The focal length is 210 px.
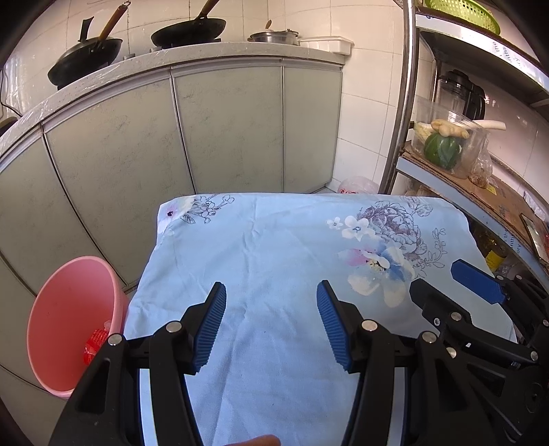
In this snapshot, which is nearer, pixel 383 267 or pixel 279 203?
pixel 383 267

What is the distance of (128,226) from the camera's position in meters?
0.565

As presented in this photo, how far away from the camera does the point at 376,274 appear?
231 mm

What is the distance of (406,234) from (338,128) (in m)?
0.886

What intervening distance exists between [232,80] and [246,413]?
0.744 meters

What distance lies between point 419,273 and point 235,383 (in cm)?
25.0

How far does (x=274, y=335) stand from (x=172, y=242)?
0.591 ft

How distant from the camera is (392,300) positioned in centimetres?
20.4

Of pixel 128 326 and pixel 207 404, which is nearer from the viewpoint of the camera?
pixel 207 404

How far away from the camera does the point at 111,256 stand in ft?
1.853

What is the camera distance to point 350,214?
0.298 metres

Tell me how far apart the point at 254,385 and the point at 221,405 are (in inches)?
1.39

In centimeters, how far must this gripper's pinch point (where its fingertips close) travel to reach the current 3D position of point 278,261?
11.8

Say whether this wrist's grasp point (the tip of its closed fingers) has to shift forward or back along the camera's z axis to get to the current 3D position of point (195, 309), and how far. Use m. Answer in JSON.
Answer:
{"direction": "back", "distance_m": 0.041}

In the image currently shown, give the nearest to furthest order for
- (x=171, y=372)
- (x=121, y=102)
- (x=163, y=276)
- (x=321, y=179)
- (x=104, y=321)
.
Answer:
1. (x=171, y=372)
2. (x=163, y=276)
3. (x=104, y=321)
4. (x=121, y=102)
5. (x=321, y=179)

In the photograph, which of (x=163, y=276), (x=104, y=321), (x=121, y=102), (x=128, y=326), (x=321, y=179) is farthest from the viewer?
(x=321, y=179)

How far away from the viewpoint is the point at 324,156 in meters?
1.022

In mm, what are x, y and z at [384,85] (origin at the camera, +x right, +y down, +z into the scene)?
(471, -628, 643)

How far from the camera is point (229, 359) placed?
0.165m

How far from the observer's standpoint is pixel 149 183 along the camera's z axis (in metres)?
0.547

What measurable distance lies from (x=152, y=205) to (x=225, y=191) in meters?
0.274

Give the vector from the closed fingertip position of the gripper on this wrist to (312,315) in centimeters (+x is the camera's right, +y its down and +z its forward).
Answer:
(4.0, 4.7, 6.8)

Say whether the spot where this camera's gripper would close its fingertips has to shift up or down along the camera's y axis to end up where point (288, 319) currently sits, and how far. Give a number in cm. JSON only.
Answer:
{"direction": "down", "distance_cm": 5.0}

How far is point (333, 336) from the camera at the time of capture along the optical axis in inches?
3.41

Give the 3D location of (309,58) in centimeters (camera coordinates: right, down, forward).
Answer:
(13.9, -67.7, 60.5)

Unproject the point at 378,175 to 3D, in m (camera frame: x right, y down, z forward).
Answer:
(0.516, -0.283, 0.919)

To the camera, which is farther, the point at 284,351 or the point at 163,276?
the point at 163,276
